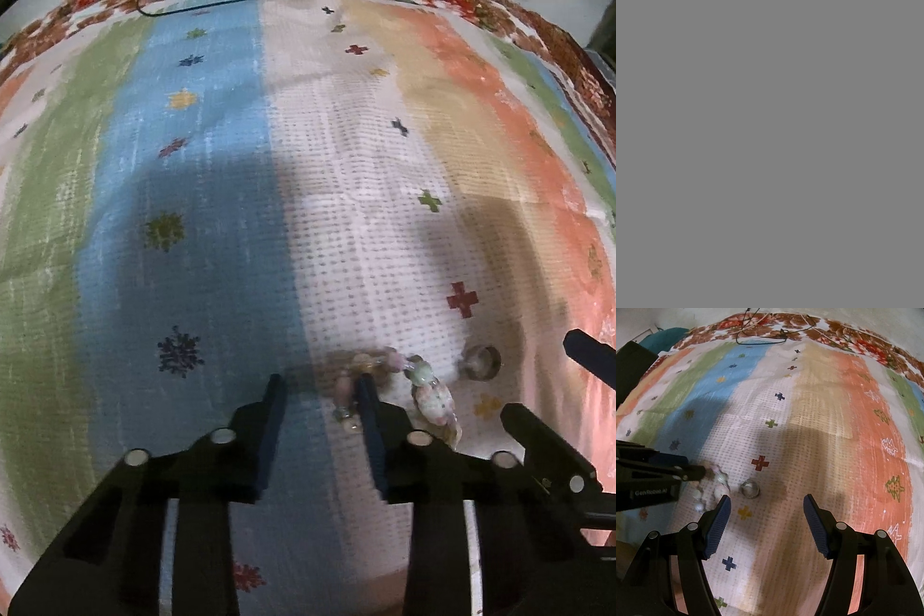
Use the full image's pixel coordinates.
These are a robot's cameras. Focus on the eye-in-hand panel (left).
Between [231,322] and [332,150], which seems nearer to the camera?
[231,322]

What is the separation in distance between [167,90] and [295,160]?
5.00 inches

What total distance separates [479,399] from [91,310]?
20.2cm

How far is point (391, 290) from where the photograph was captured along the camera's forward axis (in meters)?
0.133

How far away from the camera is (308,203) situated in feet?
0.451

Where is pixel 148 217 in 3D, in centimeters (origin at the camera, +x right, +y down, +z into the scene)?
(-8.2, -4.7, 12.9)

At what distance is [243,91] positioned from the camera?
0.154 m

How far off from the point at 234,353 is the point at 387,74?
23.2cm

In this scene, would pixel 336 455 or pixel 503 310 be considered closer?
pixel 336 455

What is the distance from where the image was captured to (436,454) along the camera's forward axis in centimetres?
6.7

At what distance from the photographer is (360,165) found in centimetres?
14.6

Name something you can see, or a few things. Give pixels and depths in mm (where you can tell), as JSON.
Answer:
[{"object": "striped cloth", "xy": [221, 237], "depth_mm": 130}, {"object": "bead bracelet", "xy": [429, 398]}]

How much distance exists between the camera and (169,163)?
0.136 meters

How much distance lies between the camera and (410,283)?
0.135m

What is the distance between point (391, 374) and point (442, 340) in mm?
33

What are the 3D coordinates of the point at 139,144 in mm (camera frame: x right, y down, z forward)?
(-106, -102, 139)

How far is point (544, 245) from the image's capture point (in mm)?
156
